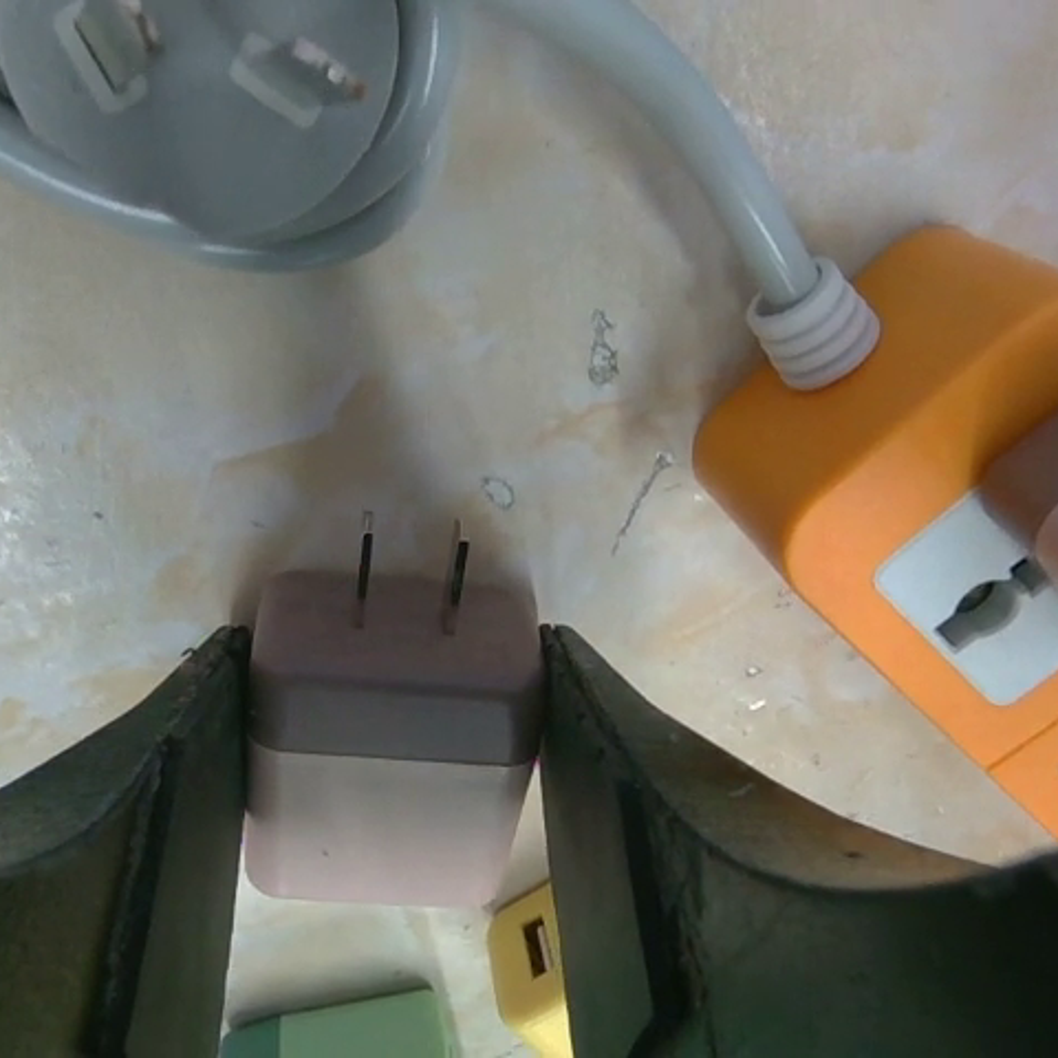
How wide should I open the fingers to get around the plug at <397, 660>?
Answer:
0.039 m
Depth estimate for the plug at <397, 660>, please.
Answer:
0.128 m
